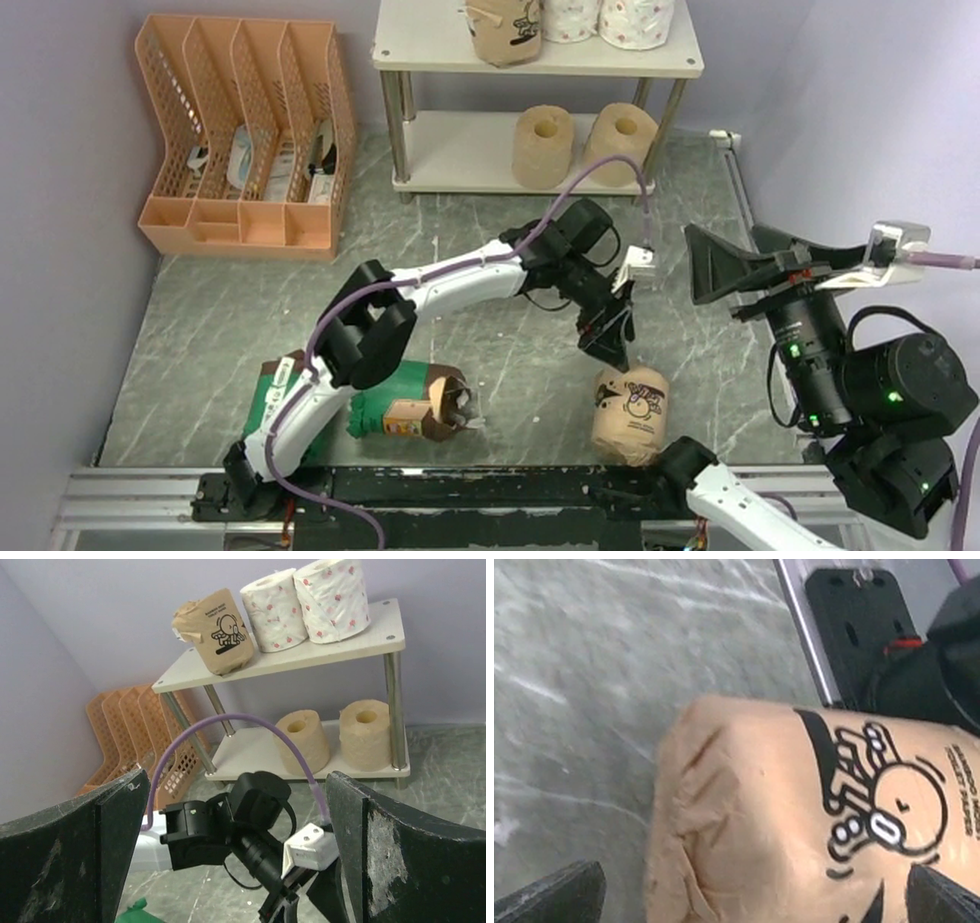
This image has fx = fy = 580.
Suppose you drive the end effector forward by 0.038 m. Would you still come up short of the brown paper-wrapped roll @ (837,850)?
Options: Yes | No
No
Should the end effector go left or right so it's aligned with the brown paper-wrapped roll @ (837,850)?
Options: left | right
right
